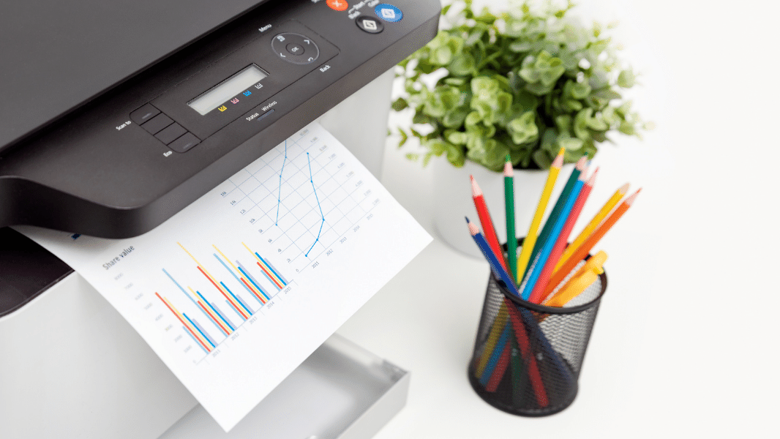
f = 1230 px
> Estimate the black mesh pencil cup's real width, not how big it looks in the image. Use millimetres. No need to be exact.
~88 millimeters
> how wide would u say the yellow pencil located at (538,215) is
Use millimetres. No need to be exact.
~6 millimeters
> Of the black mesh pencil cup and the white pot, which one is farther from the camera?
the white pot
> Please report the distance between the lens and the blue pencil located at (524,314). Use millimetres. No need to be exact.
~860 millimeters
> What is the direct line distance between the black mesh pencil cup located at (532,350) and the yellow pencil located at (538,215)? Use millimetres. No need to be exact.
~98 millimeters
